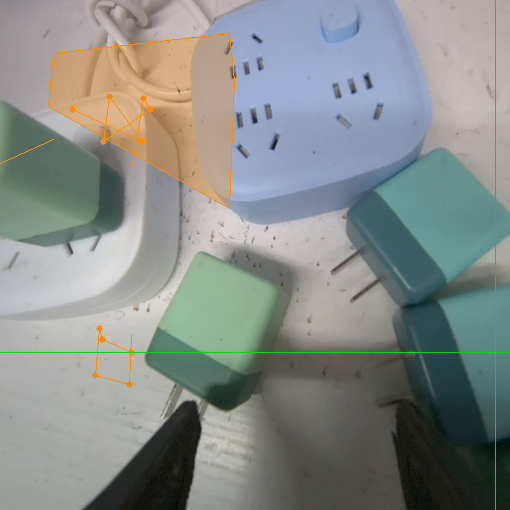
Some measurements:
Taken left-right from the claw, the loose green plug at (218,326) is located 2.7 centimeters left.
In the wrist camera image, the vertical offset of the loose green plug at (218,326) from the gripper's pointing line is 1.7 centimeters up.
